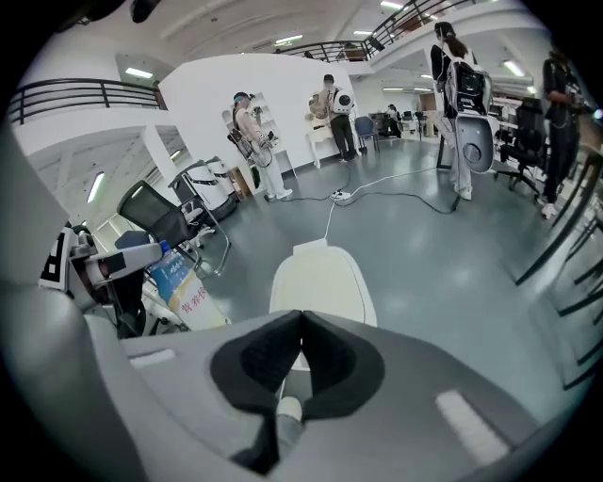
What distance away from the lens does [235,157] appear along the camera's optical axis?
2629mm

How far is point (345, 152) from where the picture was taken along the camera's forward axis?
2468 millimetres

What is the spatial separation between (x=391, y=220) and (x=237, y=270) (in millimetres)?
1271

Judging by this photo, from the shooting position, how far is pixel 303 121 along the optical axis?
2502 mm

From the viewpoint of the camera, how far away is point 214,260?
137.1cm

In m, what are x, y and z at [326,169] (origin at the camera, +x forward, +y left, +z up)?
(2.482, -0.437, 1.337)

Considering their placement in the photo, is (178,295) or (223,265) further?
(223,265)

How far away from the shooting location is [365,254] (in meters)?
0.822

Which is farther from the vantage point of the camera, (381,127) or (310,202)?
(381,127)

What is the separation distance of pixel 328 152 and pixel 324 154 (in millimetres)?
113

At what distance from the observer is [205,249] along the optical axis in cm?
163.9

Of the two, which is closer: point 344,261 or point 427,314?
point 344,261

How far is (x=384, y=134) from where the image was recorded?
171.04 inches

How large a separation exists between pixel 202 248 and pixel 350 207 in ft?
6.278

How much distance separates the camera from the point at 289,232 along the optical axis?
4.191ft

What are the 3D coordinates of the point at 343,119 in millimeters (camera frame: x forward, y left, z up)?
(2039, -722, 2191)

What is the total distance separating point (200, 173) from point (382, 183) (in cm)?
258.2
